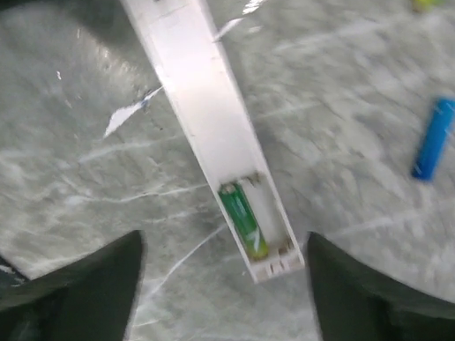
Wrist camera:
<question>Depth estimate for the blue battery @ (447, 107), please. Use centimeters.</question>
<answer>17 cm</answer>
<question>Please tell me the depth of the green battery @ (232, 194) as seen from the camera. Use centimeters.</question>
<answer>16 cm</answer>
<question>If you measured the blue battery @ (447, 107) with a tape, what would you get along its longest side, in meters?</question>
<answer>0.04 m</answer>
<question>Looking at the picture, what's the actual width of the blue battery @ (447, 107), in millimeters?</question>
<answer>11 mm</answer>
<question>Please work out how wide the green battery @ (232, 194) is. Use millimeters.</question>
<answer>10 mm</answer>
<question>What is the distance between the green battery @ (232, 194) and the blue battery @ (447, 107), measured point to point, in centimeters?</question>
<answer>11 cm</answer>
